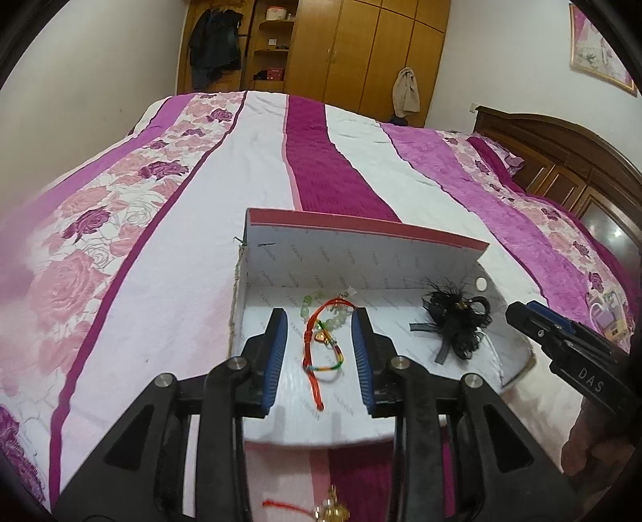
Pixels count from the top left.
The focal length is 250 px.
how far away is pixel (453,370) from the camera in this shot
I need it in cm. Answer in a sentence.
The range from the camera to pixel (453,370) is 19.6 cm.
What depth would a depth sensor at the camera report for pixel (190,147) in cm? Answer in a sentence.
The camera is separated from pixel (190,147) by 55.1 cm.
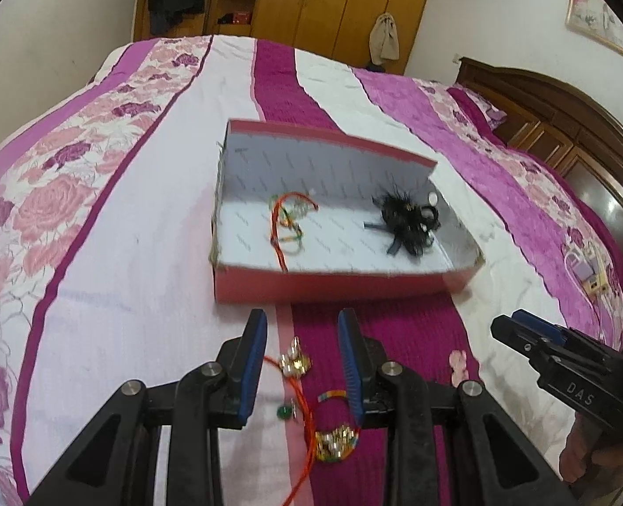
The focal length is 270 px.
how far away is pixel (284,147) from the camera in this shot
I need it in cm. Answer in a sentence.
The range from the camera to pixel (284,147) is 28.1 cm.
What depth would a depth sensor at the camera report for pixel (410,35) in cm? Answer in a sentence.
The camera is separated from pixel (410,35) by 193.6 cm.
